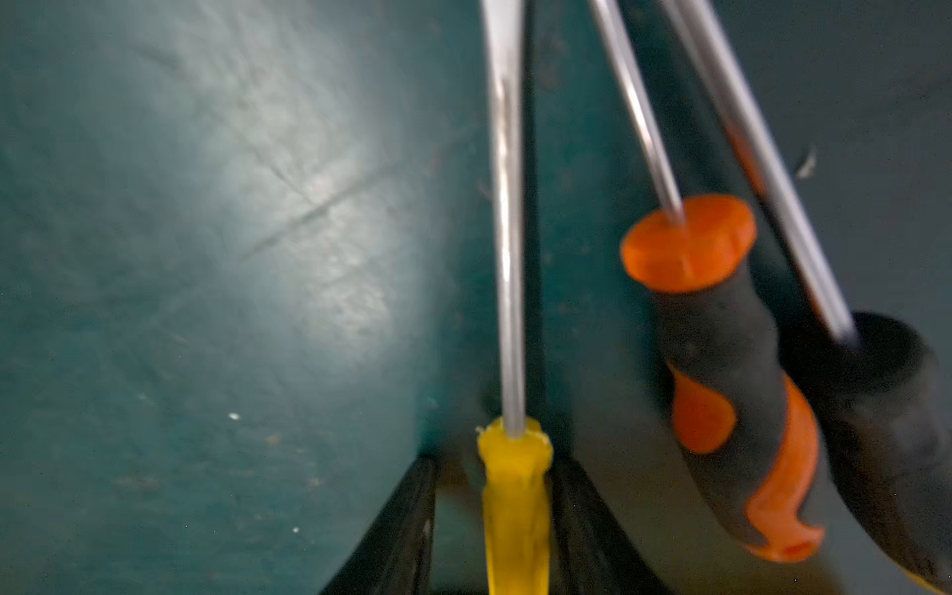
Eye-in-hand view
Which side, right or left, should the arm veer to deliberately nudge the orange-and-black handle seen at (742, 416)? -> Right
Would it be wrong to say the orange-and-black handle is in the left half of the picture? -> Yes
